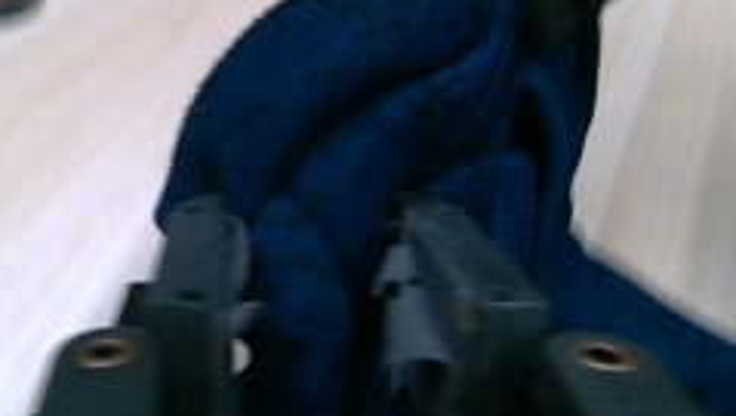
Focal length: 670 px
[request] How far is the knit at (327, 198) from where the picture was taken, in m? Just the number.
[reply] 0.099
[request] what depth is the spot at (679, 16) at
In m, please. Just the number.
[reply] 0.417
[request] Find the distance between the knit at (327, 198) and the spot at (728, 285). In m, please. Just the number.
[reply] 0.254
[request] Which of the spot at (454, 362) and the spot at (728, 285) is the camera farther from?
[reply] spot at (728, 285)
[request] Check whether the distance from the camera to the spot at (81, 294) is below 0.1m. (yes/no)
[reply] no
